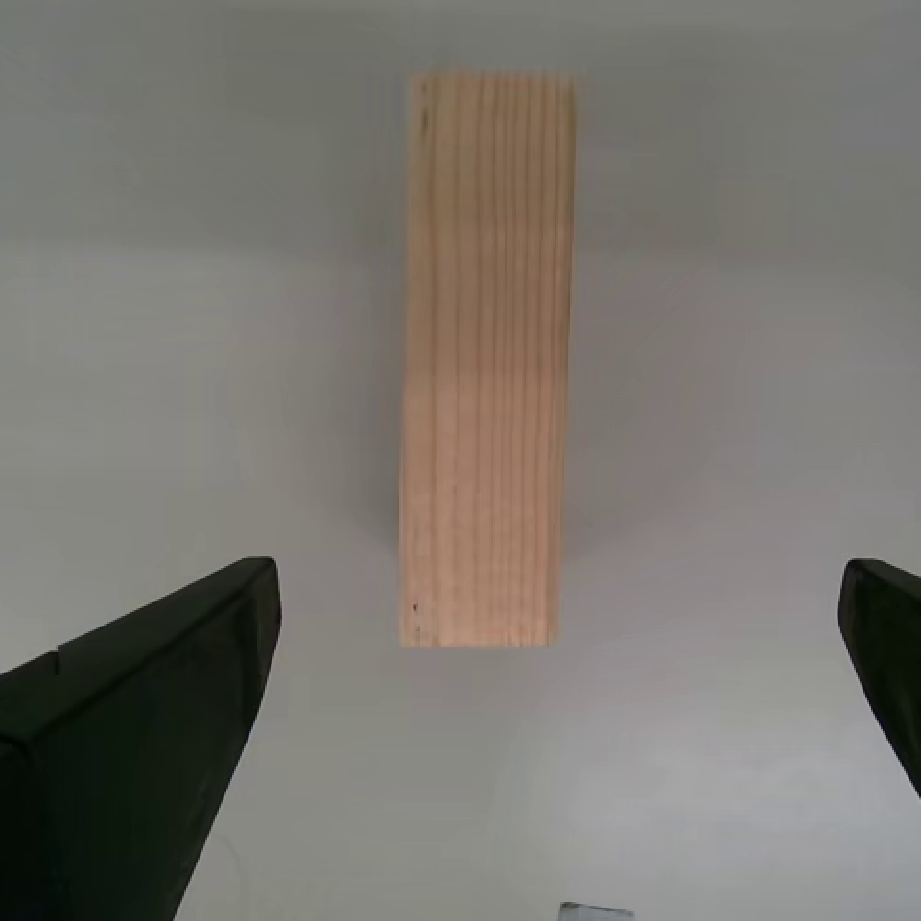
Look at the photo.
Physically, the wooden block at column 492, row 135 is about 119 mm in length.
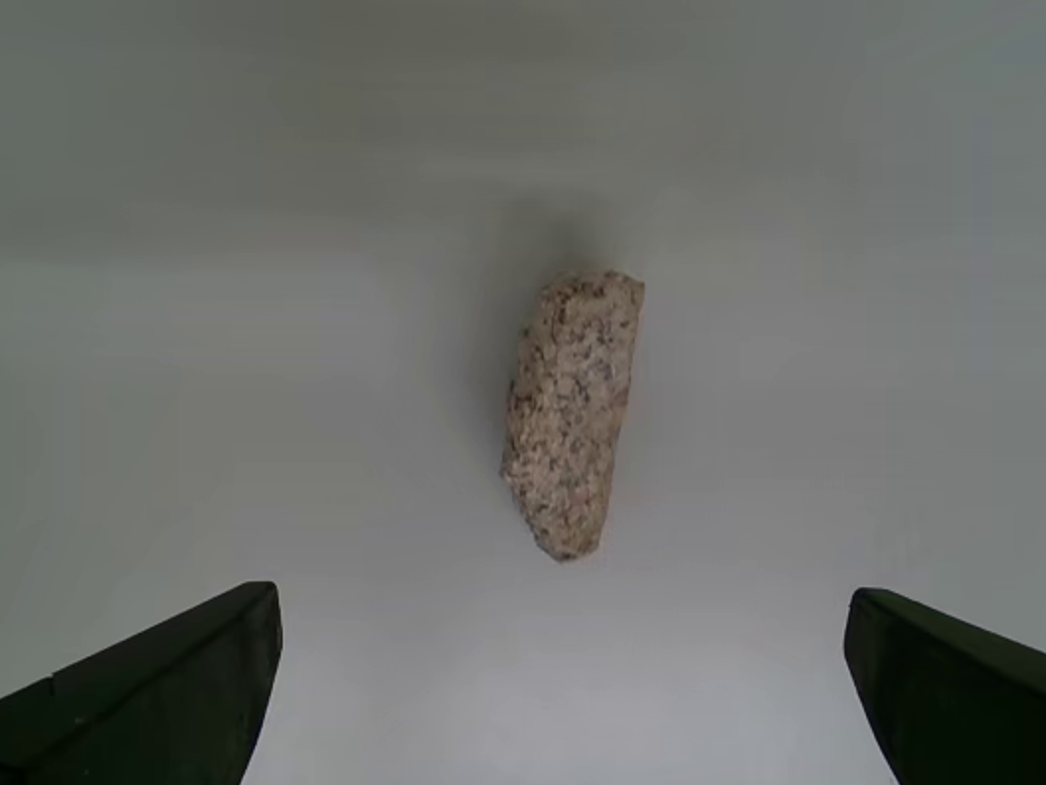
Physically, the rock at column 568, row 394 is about 62 mm in length.
